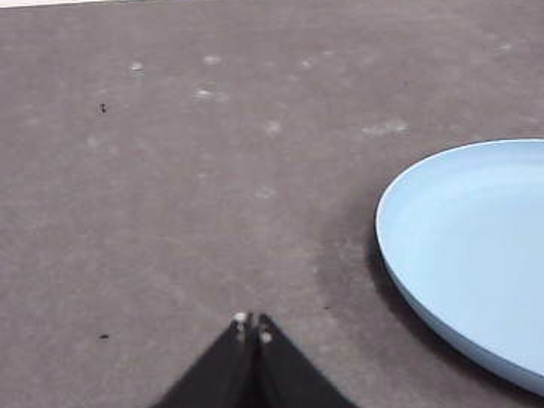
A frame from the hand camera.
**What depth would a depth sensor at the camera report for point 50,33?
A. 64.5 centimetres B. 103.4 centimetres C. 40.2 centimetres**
A

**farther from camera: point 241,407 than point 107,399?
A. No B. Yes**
A

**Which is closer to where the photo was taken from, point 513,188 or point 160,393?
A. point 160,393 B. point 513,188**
A

